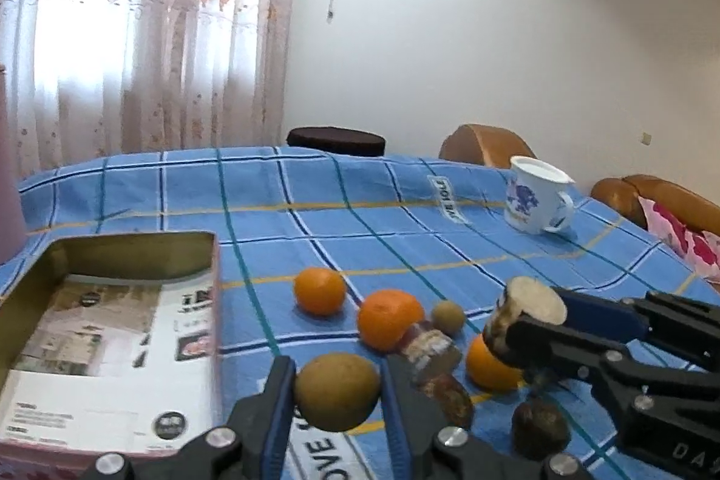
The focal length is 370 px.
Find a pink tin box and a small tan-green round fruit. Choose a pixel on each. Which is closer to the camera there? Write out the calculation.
Pink tin box: at (181, 251), depth ~ 27.5 cm
Small tan-green round fruit: at (339, 388), depth ~ 10.4 cm
Compare the depths: 10.4 < 27.5
Closer: small tan-green round fruit
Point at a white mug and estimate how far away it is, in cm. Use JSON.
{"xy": [538, 202], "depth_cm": 47.1}
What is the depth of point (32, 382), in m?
0.17
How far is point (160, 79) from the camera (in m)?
1.17
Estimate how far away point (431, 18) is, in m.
2.05
